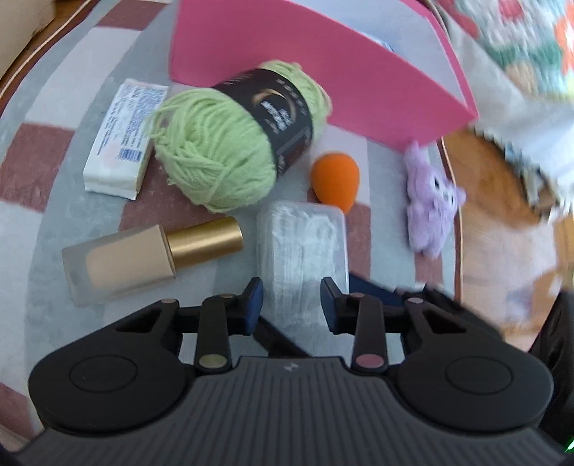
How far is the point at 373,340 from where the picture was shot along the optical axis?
0.223 feet

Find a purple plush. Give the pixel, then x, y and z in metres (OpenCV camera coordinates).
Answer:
(430,204), at (0.141, -0.017, 0.244)

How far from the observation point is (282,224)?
0.165 metres

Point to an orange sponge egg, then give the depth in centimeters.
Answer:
(335, 177), 19.6 centimeters

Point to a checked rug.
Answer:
[47,222]

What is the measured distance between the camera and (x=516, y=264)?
16.83 inches

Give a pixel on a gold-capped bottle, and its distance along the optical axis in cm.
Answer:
[150,254], 12.5 cm

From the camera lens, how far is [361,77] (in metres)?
0.185

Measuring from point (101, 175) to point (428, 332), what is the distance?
18.2cm

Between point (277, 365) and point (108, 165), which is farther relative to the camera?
point (108, 165)

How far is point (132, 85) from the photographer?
0.154m

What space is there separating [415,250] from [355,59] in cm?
19.4

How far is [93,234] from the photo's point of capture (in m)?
0.139

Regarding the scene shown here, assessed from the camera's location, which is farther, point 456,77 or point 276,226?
point 456,77

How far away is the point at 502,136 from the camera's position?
1.532 ft

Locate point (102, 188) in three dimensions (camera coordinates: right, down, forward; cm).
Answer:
(-12.2, -2.2, 14.2)

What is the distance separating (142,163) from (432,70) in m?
0.332

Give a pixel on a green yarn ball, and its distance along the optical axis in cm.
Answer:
(229,143), 12.7 cm

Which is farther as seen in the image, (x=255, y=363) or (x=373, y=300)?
(x=373, y=300)

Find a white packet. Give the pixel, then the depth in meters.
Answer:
(121, 140), 0.143 meters

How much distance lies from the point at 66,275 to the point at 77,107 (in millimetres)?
139

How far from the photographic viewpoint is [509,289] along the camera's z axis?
38.4 cm

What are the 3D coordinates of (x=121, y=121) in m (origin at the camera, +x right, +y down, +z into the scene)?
(-0.113, -0.067, 0.145)
